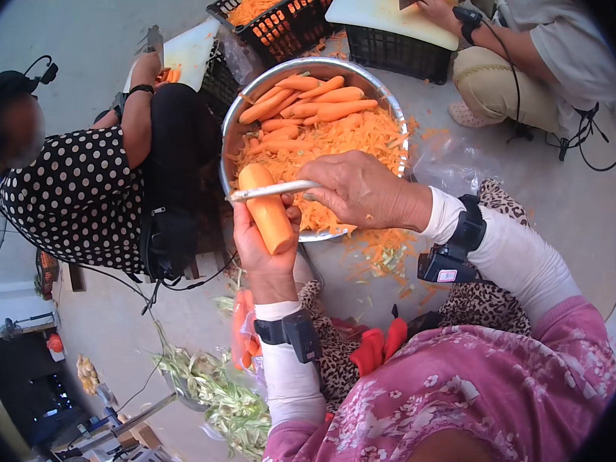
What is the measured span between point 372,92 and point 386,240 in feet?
1.470

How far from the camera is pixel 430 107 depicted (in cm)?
64.6

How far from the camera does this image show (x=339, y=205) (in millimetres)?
241

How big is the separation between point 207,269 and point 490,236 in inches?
36.03

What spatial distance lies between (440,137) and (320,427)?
776 mm

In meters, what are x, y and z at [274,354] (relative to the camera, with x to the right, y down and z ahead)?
(-0.043, 0.167, 0.288)

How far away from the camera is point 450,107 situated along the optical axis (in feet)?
1.976

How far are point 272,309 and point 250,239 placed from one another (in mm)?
95

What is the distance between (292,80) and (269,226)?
1.915ft

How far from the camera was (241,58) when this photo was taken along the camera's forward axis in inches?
25.46

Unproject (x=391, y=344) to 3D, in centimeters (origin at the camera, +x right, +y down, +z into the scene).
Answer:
(18.0, 23.9, 43.8)

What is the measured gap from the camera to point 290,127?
716mm

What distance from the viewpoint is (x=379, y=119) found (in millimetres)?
578

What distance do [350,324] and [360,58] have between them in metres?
0.903

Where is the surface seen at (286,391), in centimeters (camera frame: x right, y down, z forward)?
(-2.7, 22.7, 27.6)

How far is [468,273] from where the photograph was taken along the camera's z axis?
21.9 centimetres

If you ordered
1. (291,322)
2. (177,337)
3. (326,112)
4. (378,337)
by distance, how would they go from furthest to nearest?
(177,337) → (326,112) → (378,337) → (291,322)

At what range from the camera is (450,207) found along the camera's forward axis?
204 mm

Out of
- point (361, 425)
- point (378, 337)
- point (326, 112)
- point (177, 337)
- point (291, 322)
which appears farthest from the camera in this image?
point (177, 337)

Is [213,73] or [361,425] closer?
[361,425]

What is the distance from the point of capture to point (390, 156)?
1.806 ft

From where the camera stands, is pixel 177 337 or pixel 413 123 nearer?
pixel 413 123

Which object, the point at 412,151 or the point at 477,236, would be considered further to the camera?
the point at 412,151
